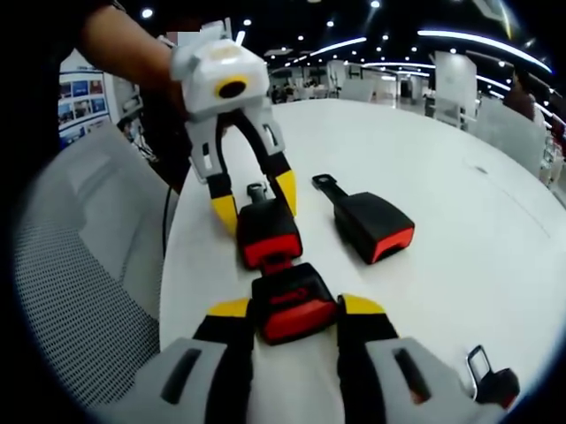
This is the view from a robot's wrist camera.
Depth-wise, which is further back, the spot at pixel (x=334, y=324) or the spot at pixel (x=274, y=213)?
the spot at pixel (x=274, y=213)

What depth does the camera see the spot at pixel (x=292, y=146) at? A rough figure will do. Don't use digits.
sixteen inches

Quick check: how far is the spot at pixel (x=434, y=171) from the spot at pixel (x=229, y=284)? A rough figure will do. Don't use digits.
fourteen inches

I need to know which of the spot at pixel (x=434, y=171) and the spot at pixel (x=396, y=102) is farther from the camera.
the spot at pixel (x=396, y=102)

